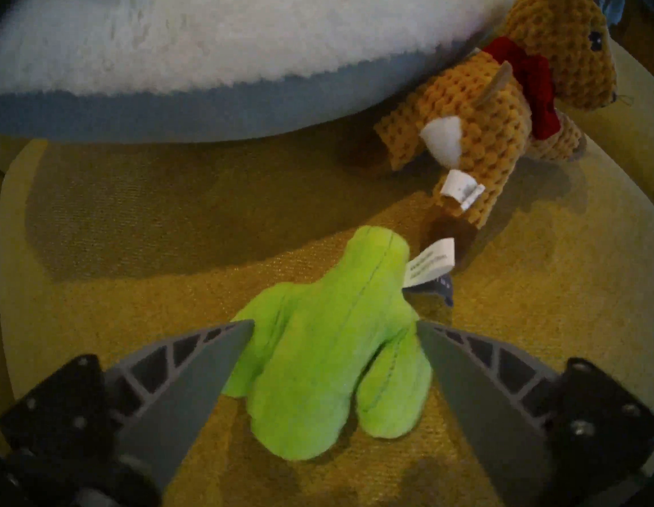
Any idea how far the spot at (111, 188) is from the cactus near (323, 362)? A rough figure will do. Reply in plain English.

The 3D distance between the spot at (111, 188) and the cactus near (323, 362) comes to 19cm.

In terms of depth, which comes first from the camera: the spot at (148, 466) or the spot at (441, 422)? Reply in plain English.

Comparing the spot at (148, 466) with the spot at (441, 422), the nearer to the camera is the spot at (148, 466).

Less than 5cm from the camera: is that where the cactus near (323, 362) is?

no

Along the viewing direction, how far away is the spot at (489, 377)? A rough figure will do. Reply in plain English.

The depth of the spot at (489, 377) is 7cm.

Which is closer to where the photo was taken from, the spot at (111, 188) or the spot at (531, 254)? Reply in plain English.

For the spot at (111, 188) versus the spot at (531, 254), closer to the camera is the spot at (531, 254).

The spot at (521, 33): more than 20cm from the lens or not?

no

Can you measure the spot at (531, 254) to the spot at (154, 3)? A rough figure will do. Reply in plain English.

Between the spot at (531, 254) and the spot at (154, 3), the distance is 21cm.

